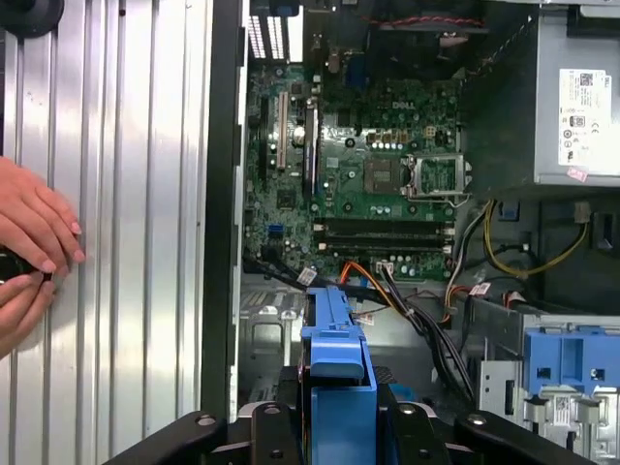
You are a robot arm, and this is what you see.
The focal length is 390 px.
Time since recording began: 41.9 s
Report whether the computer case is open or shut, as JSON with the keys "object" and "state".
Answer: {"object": "computer case", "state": "open"}
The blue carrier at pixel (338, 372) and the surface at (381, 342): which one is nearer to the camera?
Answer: the blue carrier at pixel (338, 372)
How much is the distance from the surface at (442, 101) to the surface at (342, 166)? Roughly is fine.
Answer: roughly 6 inches
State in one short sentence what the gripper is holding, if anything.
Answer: The gripper is holding a blue plastic piece that looks like a drive carrier.
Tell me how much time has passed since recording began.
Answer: 41.9 s
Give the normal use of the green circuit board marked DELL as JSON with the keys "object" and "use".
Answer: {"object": "green circuit board", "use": "connecting the components of a computer"}
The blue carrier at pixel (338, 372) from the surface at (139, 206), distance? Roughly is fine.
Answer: roughly 16 inches
